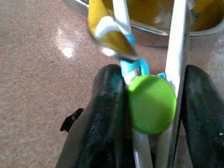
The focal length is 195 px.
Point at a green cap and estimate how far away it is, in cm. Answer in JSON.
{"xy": [151, 104], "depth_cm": 8.0}
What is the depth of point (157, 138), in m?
0.082
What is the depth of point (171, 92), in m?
0.082
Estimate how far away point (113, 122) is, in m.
0.064
